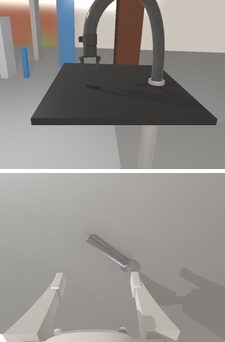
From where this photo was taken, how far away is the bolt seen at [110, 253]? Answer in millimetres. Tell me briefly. 239 millimeters from the camera.
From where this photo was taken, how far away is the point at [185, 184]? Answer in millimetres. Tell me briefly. 201 millimeters from the camera.
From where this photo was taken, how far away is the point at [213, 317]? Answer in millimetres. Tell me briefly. 361 millimeters from the camera.
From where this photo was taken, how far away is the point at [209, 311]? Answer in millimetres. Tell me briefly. 347 millimeters from the camera.
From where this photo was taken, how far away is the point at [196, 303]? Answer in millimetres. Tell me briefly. 330 millimeters from the camera.
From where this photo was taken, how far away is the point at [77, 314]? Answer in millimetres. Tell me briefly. 341 millimeters from the camera.
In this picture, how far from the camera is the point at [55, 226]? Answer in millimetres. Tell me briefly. Somewhere near 229 millimeters.
